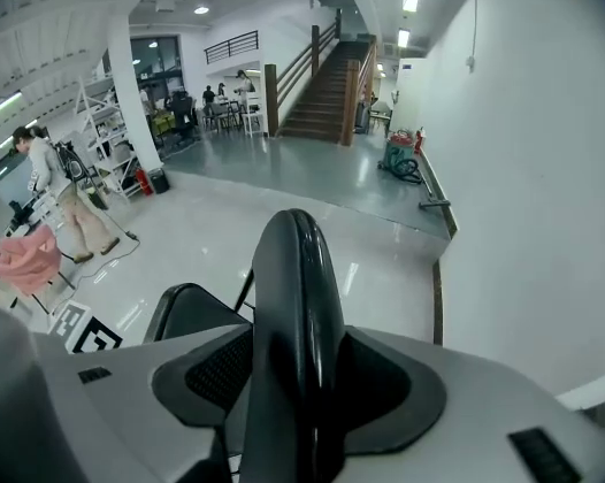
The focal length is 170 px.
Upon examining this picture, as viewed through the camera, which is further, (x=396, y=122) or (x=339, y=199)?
(x=396, y=122)

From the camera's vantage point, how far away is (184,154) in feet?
8.182

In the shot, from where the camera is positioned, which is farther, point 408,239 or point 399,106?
point 399,106

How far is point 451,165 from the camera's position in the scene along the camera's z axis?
1258 mm

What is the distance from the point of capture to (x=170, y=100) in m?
2.377

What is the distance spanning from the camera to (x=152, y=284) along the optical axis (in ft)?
3.537

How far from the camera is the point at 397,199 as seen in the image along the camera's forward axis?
1395 mm

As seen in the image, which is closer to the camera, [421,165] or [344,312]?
[344,312]

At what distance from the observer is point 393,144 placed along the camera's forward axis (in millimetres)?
1646

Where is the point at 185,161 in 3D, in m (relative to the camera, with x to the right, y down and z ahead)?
(-1.768, -1.218, 2.202)

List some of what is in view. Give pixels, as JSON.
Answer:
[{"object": "backrest", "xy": [295, 294]}]

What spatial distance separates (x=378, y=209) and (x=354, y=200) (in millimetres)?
205

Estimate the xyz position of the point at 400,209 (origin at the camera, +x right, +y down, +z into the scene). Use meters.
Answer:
(0.789, -0.253, 1.284)

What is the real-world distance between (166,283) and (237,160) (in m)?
1.691

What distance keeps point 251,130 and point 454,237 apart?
12.008ft

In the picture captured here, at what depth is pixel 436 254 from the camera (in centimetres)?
114.5

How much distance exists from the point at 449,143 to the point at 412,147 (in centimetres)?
40.5

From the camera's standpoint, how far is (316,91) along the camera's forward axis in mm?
3130
